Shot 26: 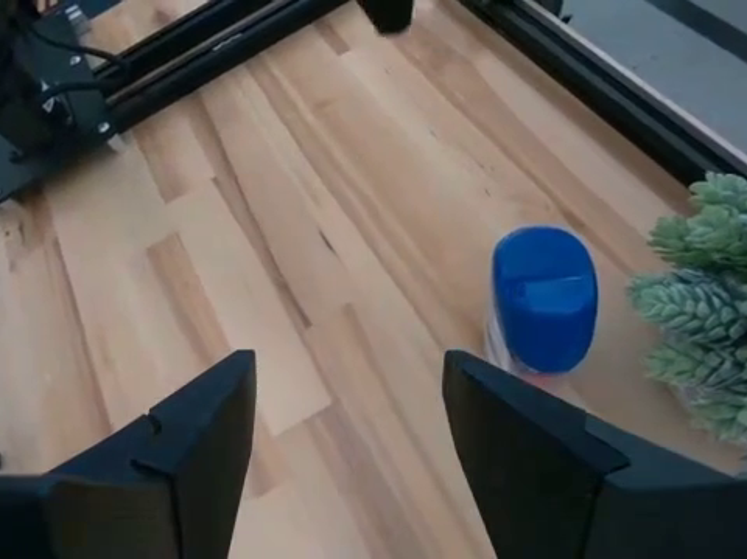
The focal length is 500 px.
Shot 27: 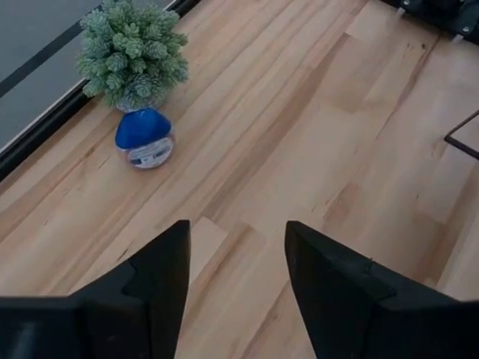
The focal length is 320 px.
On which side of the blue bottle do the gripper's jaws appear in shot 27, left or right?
right
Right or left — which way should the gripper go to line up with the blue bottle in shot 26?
right
